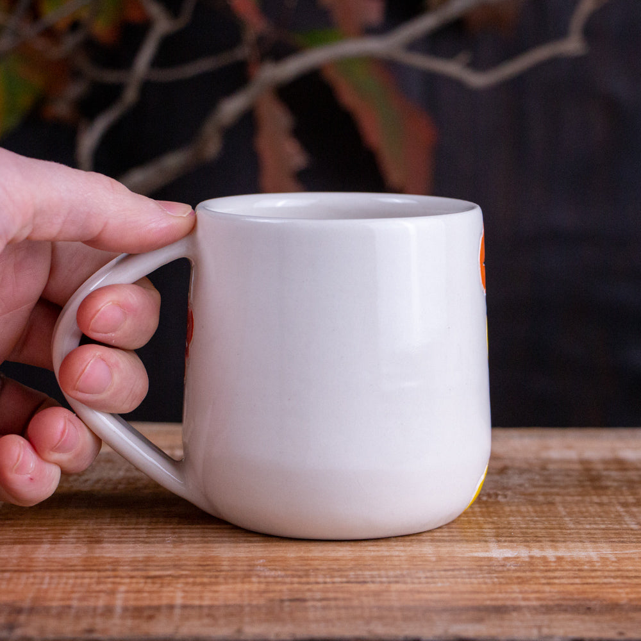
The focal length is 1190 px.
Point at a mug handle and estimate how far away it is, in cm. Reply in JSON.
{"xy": [113, 421], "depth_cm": 32.4}
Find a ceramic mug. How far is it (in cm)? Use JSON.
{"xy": [322, 363], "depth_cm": 29.3}
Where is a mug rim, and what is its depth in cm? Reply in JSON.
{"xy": [309, 199], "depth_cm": 34.9}
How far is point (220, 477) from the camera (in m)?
0.31
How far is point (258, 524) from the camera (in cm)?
31.0
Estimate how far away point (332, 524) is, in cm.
30.3
